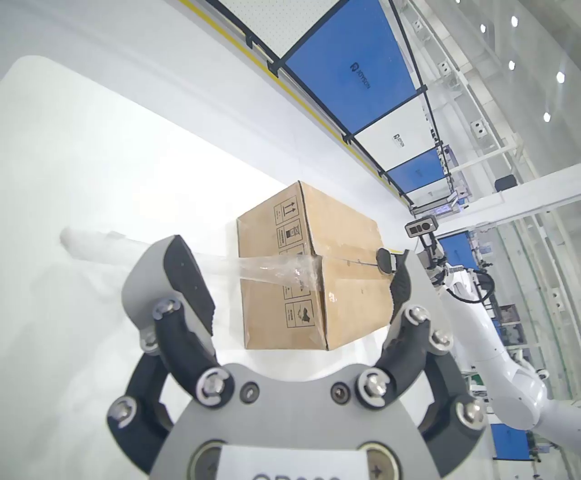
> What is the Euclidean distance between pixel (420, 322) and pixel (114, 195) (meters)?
0.36 meters
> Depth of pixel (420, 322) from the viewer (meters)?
0.08 meters
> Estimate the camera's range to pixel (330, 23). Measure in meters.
1.74 meters
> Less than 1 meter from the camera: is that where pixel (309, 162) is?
no
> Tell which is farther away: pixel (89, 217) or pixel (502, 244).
pixel (502, 244)
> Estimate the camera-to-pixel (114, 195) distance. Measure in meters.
0.28 meters
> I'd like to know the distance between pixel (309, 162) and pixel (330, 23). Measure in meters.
1.15 meters
